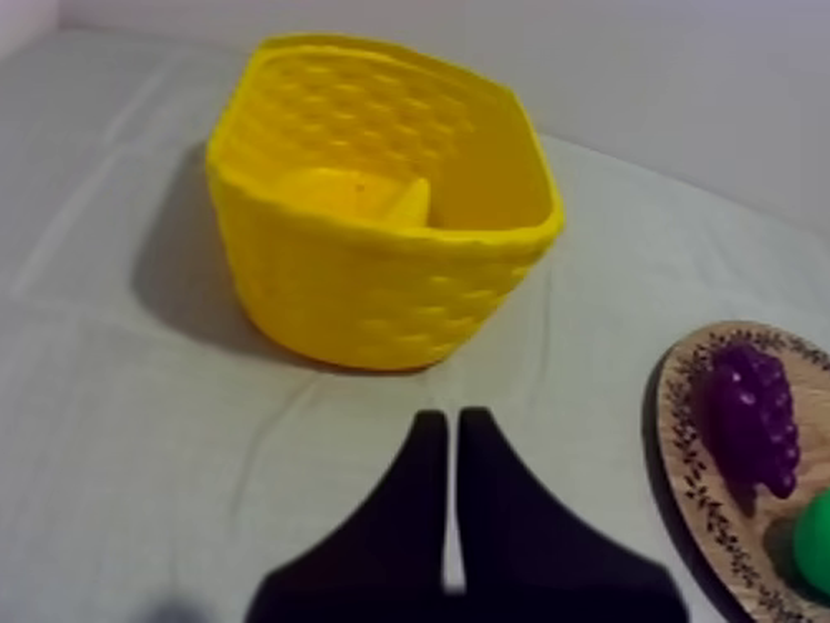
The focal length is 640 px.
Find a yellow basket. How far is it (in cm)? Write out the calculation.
Pixel: (385, 307)
Opposite edges: (209, 142), (529, 270)
Span in pixels = √((529 - 209)² + (270 - 142)²) = 345 px
Actual span ≈ 18.3 cm
Distance = focal length · actual span / span in pixels = 640 · 18.3 / 345 = 33.9 cm
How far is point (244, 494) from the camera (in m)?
0.297
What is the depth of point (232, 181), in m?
0.285
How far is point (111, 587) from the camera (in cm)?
23.9
